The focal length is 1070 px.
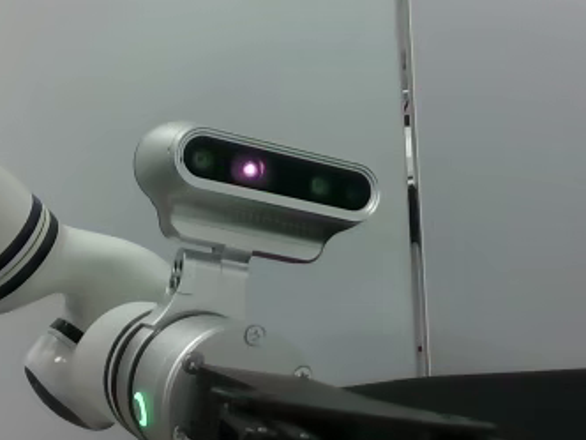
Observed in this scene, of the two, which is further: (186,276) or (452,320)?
(452,320)

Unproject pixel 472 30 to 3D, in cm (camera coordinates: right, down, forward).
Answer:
(11.9, -12.5, 70.7)

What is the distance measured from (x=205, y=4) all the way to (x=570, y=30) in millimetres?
242

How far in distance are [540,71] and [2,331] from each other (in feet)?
1.36

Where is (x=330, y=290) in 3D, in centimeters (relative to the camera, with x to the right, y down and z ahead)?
(2.7, 5.0, 75.8)

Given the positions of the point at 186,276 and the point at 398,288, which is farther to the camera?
the point at 398,288

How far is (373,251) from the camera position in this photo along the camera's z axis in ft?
2.46

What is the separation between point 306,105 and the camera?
0.72m

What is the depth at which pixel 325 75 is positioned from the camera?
2.344ft

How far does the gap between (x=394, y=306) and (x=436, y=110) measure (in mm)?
143

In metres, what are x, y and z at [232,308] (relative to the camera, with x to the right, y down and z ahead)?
(-0.024, 0.035, 0.420)

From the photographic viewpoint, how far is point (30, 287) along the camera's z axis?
45.0 cm

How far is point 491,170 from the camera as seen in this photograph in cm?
73.2

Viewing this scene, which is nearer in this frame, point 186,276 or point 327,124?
point 186,276

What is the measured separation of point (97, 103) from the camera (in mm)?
721

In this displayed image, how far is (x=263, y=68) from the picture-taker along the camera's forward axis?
0.71m

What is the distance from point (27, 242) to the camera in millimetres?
443

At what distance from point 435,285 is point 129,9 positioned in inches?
11.15

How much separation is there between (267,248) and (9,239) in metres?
0.11

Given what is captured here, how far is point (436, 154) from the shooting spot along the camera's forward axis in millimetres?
730

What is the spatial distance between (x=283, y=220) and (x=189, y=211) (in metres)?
0.04
